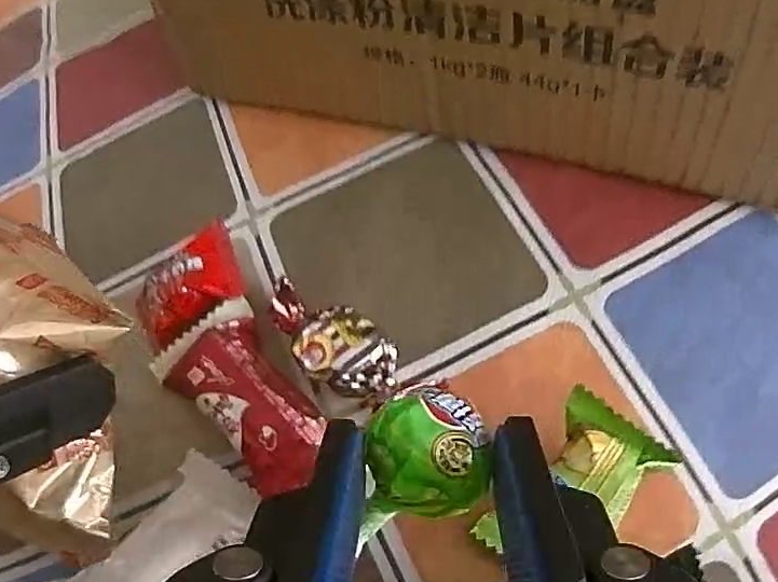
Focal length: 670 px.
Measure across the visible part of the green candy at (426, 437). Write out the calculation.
Physical size ≈ 2.4 cm
Edge pixels: (425, 386), (429, 516)
Apparent size = √((429 - 425)² + (516 - 386)²) = 130 px
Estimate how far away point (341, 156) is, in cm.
21.8
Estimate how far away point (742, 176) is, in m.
0.176
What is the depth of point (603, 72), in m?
0.163
